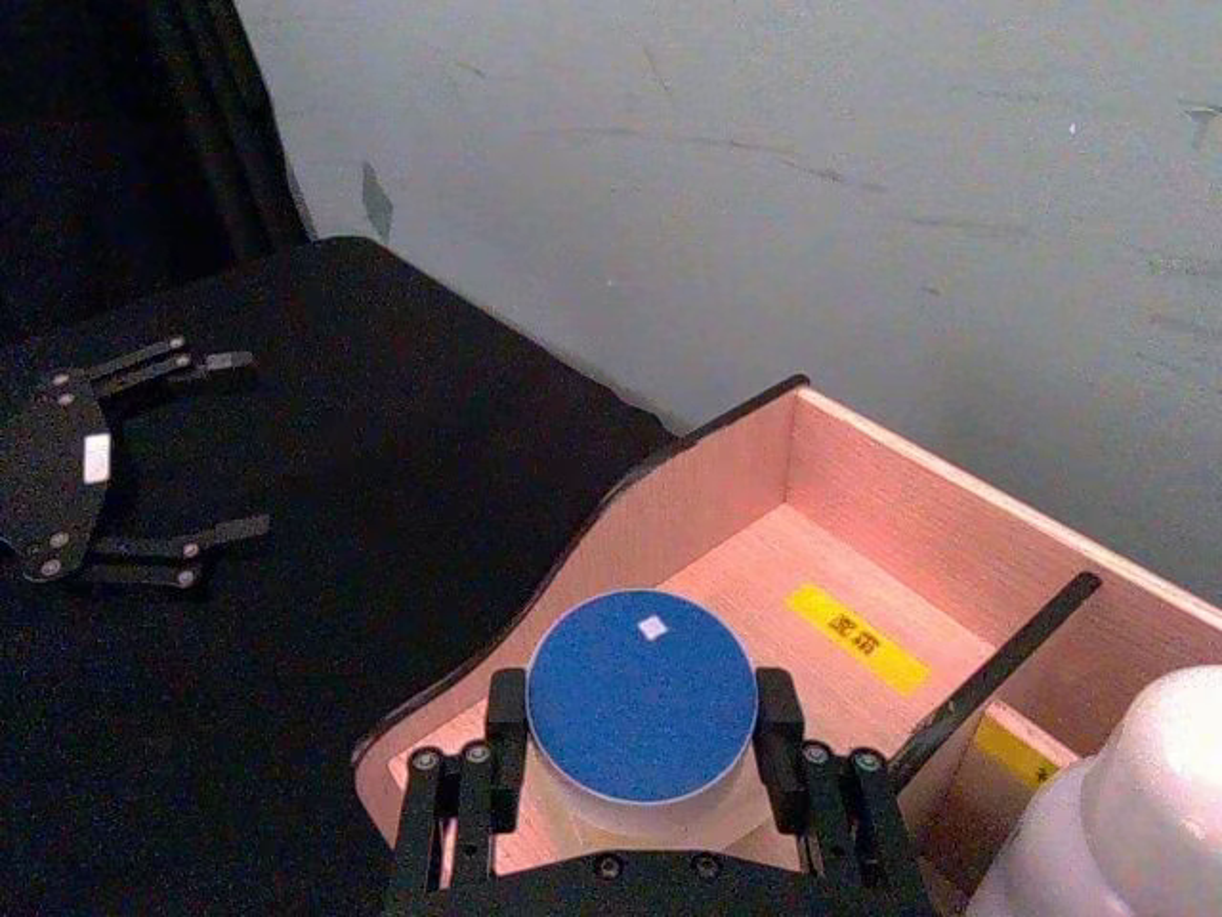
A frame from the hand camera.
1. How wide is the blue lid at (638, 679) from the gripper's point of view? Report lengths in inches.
1.8 in
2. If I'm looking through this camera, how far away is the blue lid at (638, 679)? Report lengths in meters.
0.153 m
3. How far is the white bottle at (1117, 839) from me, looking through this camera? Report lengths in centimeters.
10.8 cm
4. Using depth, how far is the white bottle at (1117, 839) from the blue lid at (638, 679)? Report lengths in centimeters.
8.2 cm
